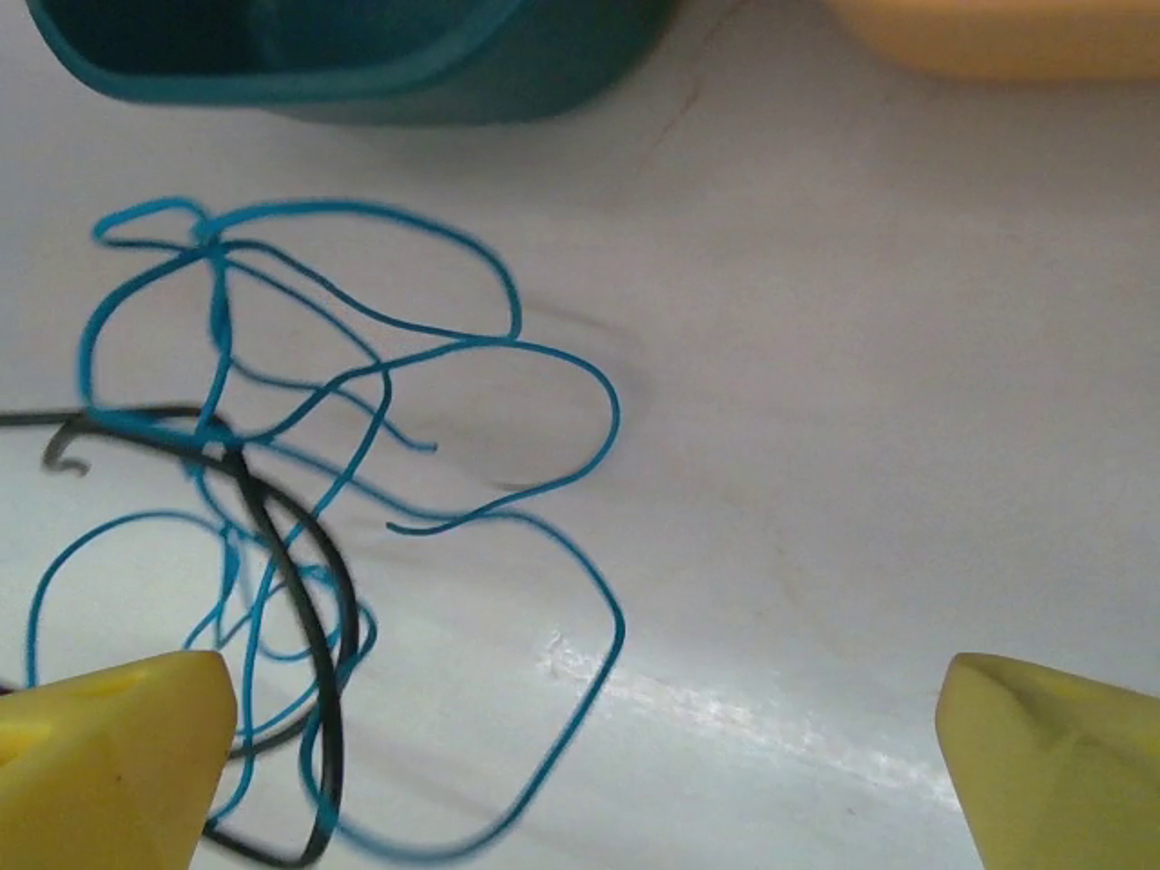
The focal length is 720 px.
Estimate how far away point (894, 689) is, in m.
0.162
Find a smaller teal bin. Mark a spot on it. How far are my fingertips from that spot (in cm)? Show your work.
Where the fingertips would meet: at (586, 689), depth ≈ 9.4 cm
Smaller teal bin: at (461, 53), depth ≈ 12.1 cm
Ahead = object depth - fingertip depth = 12.1 - 9.4 = 2.7 cm
Right of the fingertips ≈ -2.1 cm
Down from the fingertips ≈ -9.9 cm
Distance = sqrt(ahead^2 + right^2 + down^2) = sqrt(2.7^2 + (-2.1)^2 + (-9.9)^2) = 10.5 cm
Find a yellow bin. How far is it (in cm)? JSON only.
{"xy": [976, 40], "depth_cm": 11.0}
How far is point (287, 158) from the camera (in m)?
0.225
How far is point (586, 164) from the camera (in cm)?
18.1
